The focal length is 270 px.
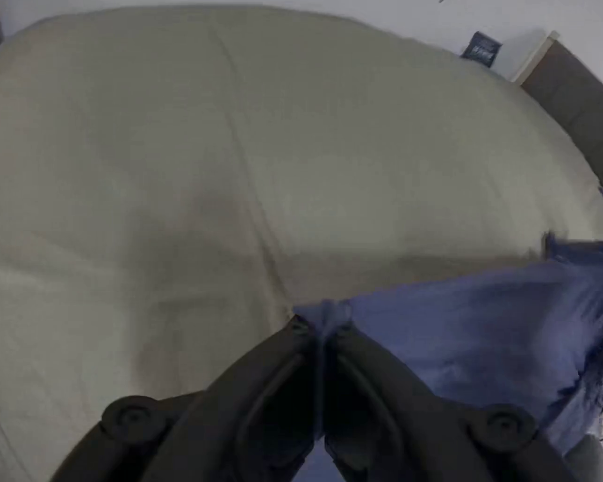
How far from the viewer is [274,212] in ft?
0.85

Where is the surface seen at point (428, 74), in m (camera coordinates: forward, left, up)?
(0.509, -0.309, 0.401)

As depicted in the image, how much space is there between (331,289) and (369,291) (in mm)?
38

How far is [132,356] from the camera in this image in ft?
0.59

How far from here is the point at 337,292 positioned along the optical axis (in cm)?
24.1

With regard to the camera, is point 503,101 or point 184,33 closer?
point 184,33

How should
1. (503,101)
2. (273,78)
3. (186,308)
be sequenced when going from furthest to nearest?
(503,101), (273,78), (186,308)

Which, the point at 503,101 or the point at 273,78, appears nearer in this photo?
the point at 273,78

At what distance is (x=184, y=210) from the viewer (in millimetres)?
240

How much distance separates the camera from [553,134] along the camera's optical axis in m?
0.59

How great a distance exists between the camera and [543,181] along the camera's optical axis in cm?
43.1

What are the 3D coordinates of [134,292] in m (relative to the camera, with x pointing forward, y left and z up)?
(0.201, 0.144, -0.049)

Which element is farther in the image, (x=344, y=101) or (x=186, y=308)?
(x=344, y=101)

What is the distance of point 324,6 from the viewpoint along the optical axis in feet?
1.89

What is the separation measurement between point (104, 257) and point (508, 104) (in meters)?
1.01

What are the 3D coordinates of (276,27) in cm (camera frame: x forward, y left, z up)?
(46.0, 6.8, 47.3)

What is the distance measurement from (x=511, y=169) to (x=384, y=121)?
30.2 cm

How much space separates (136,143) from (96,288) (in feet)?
0.55

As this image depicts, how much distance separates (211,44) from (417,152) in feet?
1.35

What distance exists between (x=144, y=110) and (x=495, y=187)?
1.817ft

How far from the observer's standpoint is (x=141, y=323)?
0.19 m

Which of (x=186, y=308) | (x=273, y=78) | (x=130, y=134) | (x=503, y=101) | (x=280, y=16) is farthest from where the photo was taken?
(x=503, y=101)

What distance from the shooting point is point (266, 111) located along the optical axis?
32.0 centimetres
